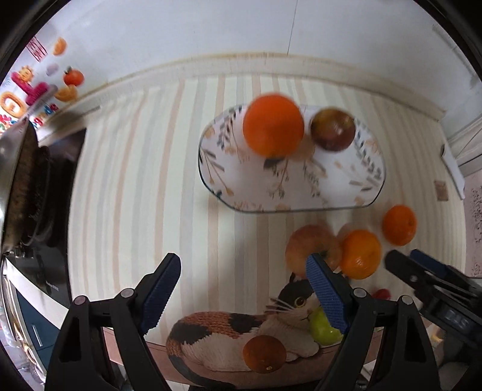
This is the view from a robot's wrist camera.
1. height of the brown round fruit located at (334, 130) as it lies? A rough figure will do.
65 mm
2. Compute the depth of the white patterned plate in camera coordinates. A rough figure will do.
239 mm
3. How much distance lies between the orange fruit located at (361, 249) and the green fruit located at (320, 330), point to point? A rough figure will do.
108 mm
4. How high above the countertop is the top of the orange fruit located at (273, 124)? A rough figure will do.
78 mm
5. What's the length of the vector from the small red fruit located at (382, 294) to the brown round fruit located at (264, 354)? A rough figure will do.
191 mm
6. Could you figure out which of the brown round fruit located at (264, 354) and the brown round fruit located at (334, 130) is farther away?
The brown round fruit located at (334, 130)
